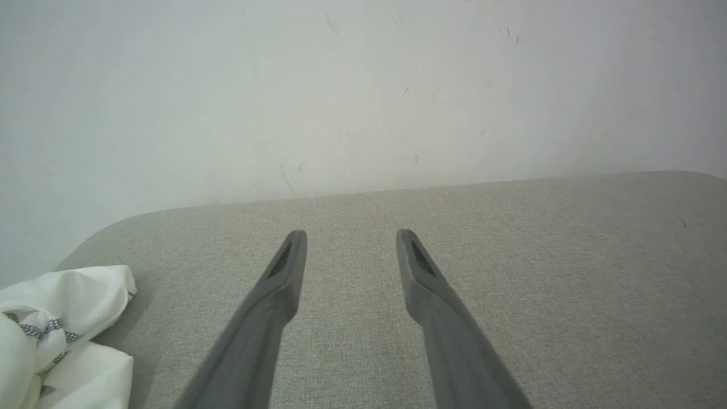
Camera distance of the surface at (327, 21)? The depth is 42.0 centimeters.
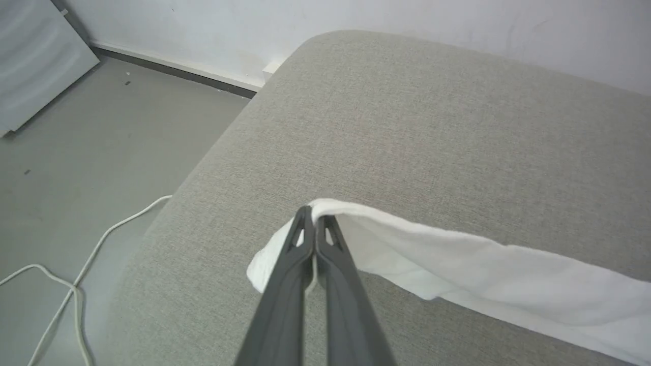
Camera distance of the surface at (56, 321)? The depth is 51.9 centimeters.
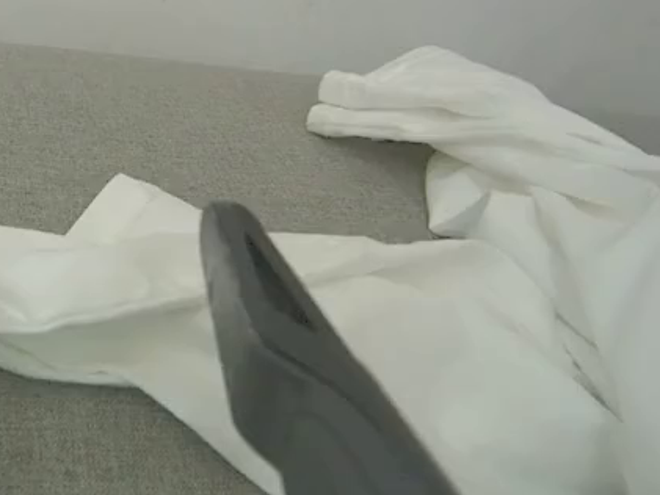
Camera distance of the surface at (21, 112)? The depth is 30.6 centimeters.
